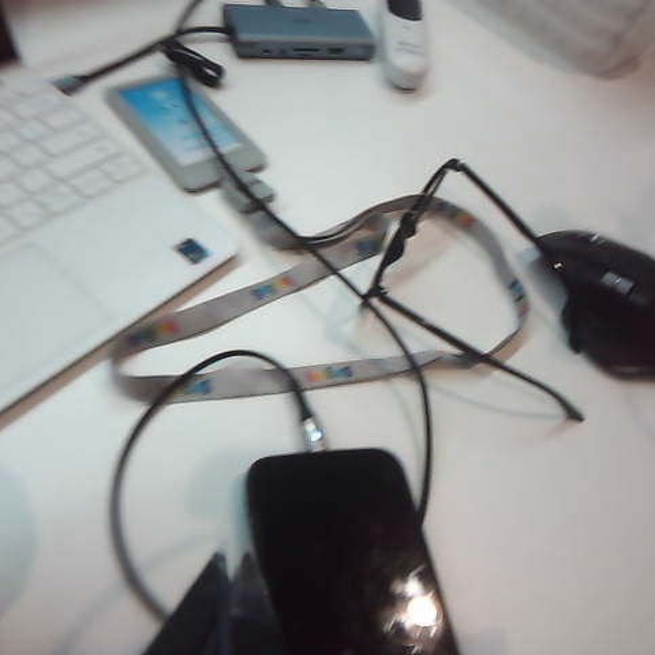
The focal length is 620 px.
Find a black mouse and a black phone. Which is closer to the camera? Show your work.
Black mouse: pixel (629, 314), depth: about 37.2 cm
Black phone: pixel (341, 551), depth: about 27.9 cm
Comparison: 27.9 < 37.2
Closer: black phone
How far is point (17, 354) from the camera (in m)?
0.306
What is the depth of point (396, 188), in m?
0.443
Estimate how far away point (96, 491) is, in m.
0.284
